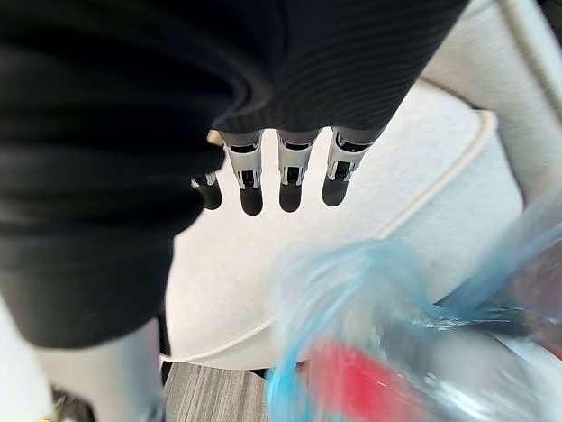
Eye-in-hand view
lens-to-point at (x=468, y=406) distance - 0.11 m.
proximity winner the point at (x=105, y=314) vs the point at (x=553, y=408) - The point at (x=105, y=314).
camera depth of the point at (x=275, y=18) - 0.05 m.
the point at (x=533, y=391) depth estimate - 0.11 m.
the point at (x=125, y=328) distance from viewpoint - 0.06 m.
the point at (x=395, y=74) depth from viewpoint - 0.07 m.
